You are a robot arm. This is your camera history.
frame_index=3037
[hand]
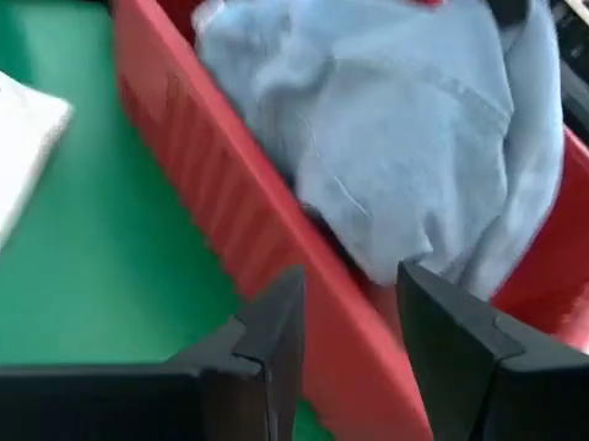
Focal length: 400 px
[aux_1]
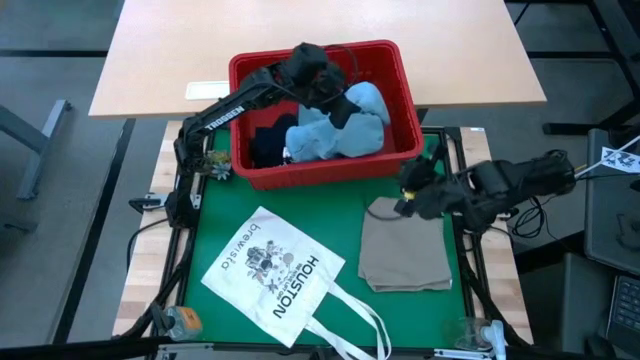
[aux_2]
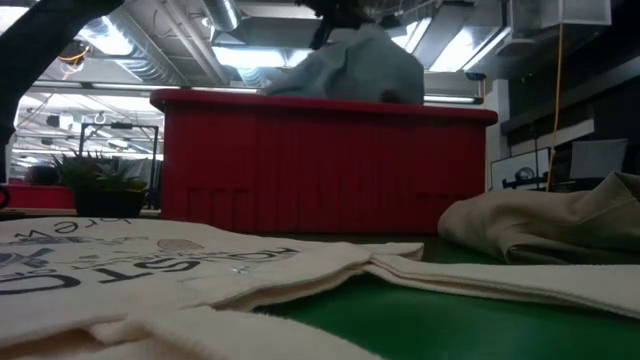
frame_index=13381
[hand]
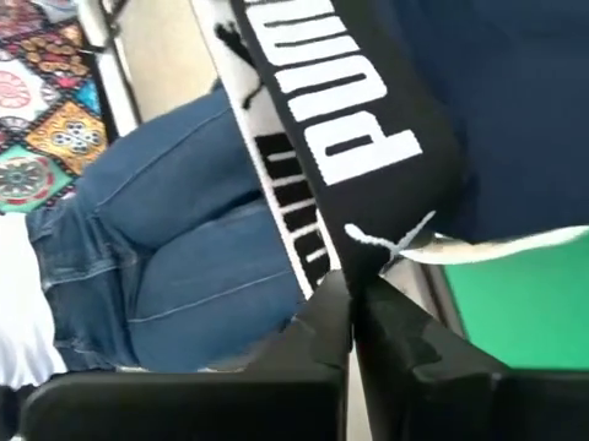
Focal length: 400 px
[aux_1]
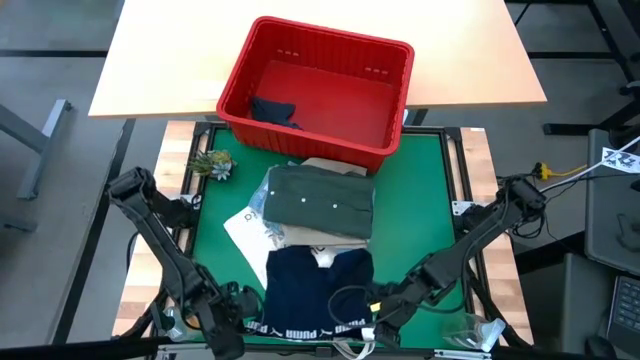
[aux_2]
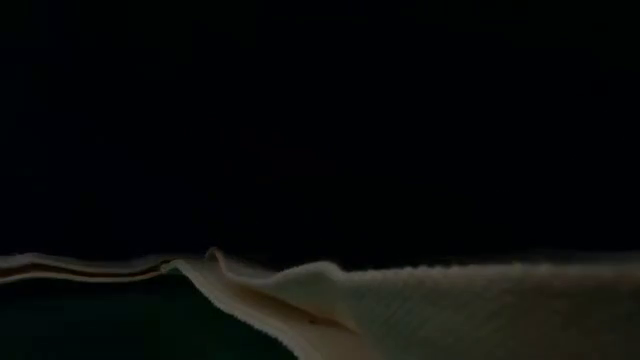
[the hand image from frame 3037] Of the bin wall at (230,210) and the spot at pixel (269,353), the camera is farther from the bin wall at (230,210).
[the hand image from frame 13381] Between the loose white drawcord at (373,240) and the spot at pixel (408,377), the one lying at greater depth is the loose white drawcord at (373,240).
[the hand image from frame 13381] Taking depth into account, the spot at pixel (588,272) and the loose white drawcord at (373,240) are 15.4 cm apart.
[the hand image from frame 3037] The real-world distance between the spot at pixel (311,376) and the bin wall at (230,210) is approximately 18.0 cm.
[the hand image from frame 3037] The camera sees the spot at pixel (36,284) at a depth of 37.7 cm.
